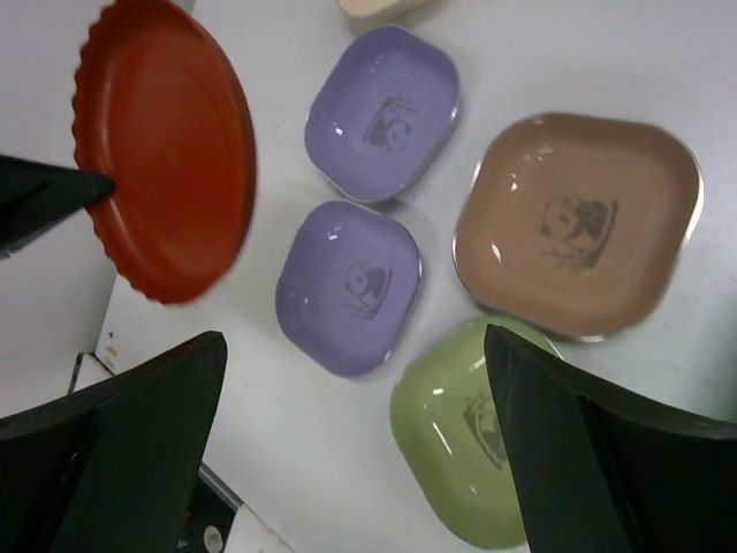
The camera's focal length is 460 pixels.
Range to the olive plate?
35.6 centimeters
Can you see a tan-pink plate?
yes
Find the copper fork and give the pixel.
not in view
